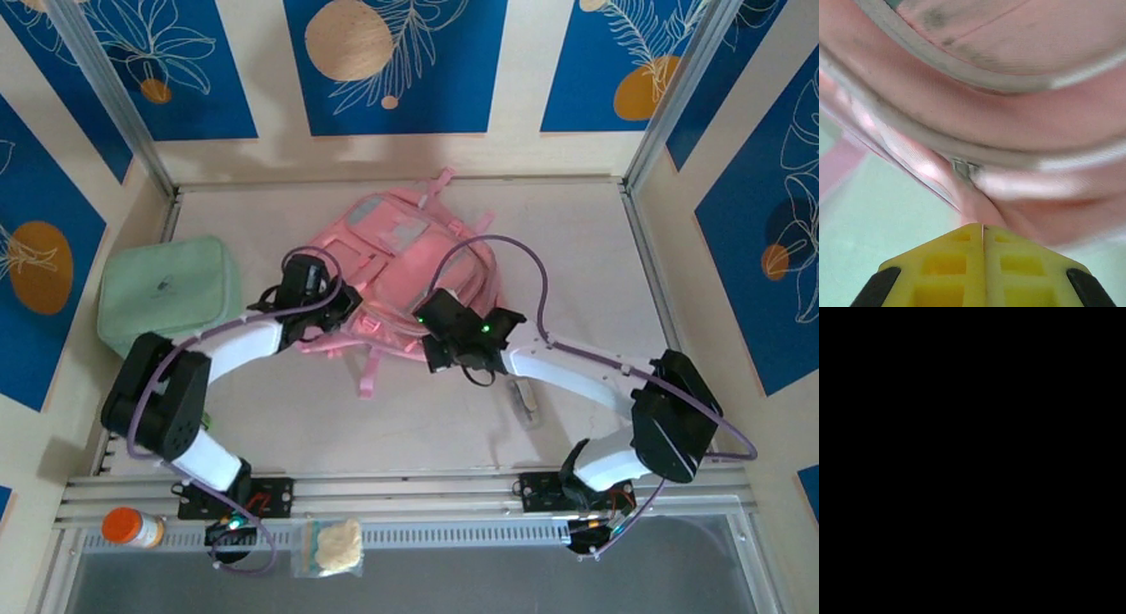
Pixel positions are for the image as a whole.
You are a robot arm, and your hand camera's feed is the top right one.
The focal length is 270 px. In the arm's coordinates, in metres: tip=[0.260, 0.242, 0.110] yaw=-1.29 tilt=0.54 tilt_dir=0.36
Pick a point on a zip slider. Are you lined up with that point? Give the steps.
Zip slider: at (966, 169)
Spot straight below the gripper: (988, 208)
Gap right in the image ≈ -0.012 m
Gap up in the image ≈ 0.022 m
Image right, in the arm's axes = (cos(yaw), sin(yaw)) = (cos(-1.29), sin(-1.29)) = (0.277, -0.961)
Image up, in the arm's axes = (-sin(yaw), cos(yaw)) = (0.961, 0.277)
Move = gap right · image right + gap up · image up = -0.012 · (0.277, -0.961) + 0.022 · (0.961, 0.277) = (0.018, 0.018) m
Target = tip + move = (0.260, 0.242) + (0.018, 0.018) = (0.278, 0.260) m
Length of the move = √(0.018² + 0.018²) = 0.025 m
Lined up (within 0.02 m)? 0.025 ≥ 0.02, so no
